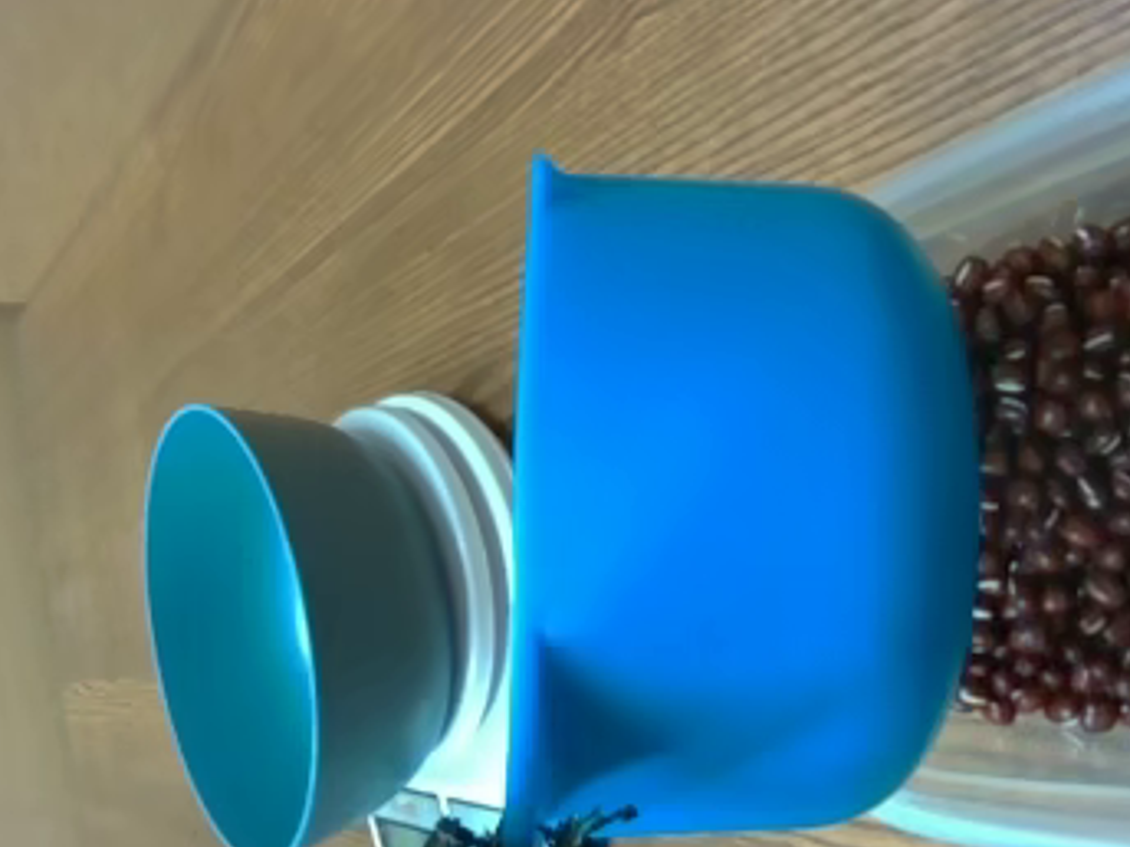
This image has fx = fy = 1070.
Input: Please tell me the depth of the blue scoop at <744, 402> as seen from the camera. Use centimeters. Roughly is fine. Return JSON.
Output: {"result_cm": 10}
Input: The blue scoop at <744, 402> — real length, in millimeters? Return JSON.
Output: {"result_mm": 65}
